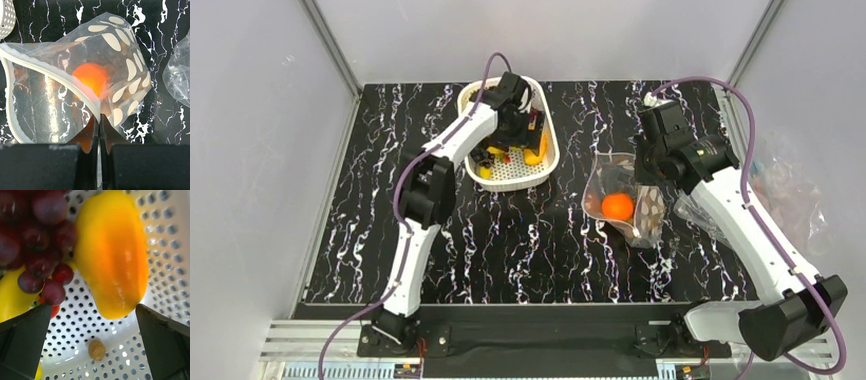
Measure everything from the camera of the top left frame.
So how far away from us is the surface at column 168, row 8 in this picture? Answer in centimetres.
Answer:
approximately 31.7 centimetres
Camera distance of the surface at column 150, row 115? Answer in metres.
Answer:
approximately 0.365 metres
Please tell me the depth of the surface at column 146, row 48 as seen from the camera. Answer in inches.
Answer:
approximately 13.2 inches
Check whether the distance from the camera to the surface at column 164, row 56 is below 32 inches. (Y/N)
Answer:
Y
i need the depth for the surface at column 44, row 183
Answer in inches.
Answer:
approximately 1.2 inches
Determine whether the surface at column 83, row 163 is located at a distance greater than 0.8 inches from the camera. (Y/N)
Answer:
Y
